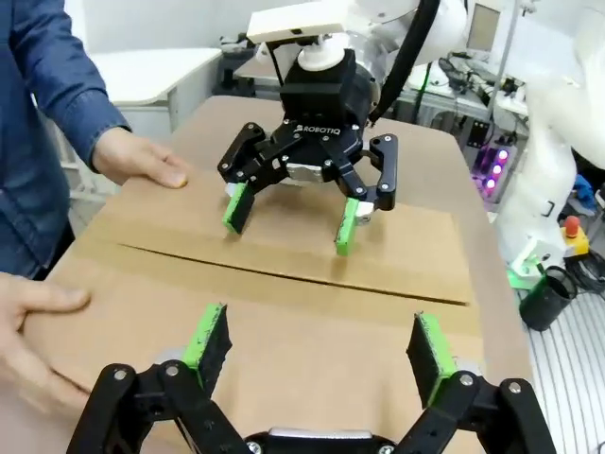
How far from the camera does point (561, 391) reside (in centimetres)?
40.8

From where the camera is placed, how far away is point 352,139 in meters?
0.268

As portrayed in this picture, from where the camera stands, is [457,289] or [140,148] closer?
[457,289]

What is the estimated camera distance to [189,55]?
111.7cm

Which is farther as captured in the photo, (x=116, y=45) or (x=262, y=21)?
(x=116, y=45)

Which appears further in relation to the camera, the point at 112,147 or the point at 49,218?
the point at 49,218

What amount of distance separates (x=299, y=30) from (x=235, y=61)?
8.465 ft

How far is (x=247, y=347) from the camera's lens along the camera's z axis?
20.9 centimetres

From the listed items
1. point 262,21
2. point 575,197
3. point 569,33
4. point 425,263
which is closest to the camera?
point 262,21

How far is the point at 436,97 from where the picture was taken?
1391mm

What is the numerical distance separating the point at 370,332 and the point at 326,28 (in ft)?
0.702

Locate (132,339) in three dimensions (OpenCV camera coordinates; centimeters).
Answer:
(-11.4, 7.1, 20.2)

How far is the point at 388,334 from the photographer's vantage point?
22.2cm

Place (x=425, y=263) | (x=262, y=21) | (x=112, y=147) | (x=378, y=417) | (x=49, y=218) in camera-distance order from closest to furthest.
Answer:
(x=378, y=417), (x=262, y=21), (x=425, y=263), (x=112, y=147), (x=49, y=218)

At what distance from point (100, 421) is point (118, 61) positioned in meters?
1.427

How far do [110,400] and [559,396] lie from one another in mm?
613

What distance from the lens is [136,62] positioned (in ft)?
3.487

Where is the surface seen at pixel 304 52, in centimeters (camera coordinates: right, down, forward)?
(0.1, -14.7, 25.6)

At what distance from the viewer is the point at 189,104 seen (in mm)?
2354

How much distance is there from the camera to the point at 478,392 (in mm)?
89

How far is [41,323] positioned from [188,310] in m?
0.121

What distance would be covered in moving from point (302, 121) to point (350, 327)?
0.173 m

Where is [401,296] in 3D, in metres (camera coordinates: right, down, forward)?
(0.075, 0.049, 0.251)
